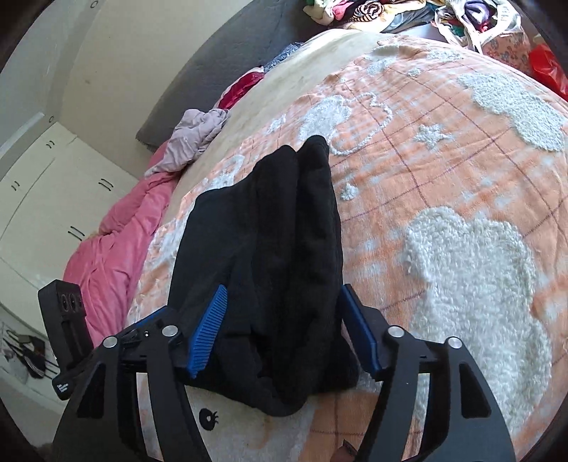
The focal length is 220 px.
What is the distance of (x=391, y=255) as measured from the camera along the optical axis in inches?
4.94

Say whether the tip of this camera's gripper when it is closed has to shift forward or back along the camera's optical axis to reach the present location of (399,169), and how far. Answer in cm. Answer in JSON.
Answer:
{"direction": "forward", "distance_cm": 2.3}

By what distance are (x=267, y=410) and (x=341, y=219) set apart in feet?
0.487

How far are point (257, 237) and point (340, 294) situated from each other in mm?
74

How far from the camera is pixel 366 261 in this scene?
0.137 m

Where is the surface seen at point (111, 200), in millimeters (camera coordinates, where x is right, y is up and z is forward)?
(-2118, 399, 2074)

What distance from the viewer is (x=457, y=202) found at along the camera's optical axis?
106mm

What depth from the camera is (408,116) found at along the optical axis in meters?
0.168

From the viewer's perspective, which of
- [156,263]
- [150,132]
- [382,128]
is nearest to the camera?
[382,128]

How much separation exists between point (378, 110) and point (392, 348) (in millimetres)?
244

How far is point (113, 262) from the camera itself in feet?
2.108

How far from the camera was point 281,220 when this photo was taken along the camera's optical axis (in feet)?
0.496

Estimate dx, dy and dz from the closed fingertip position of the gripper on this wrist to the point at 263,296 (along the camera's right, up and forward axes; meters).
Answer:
(-0.012, -0.002, 0.002)

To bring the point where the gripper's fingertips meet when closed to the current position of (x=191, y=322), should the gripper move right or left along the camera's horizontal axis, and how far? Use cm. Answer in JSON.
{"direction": "left", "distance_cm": 3.8}

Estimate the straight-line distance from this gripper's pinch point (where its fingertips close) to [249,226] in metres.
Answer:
0.068

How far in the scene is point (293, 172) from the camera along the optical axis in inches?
6.62

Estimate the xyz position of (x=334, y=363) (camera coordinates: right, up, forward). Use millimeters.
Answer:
(29, -71, 101)

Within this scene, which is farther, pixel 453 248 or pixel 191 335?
pixel 453 248

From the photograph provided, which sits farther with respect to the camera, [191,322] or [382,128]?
[382,128]

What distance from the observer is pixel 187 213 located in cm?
51.3

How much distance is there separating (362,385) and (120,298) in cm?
85.8

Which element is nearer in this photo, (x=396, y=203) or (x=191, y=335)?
(x=191, y=335)

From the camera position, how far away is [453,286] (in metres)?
0.087

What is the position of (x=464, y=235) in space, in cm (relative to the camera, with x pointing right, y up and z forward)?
(10.5, -0.1, 9.3)

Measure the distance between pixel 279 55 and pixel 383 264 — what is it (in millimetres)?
1776

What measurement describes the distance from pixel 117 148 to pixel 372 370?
3122 mm

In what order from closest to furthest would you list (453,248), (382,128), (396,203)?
(453,248) → (396,203) → (382,128)
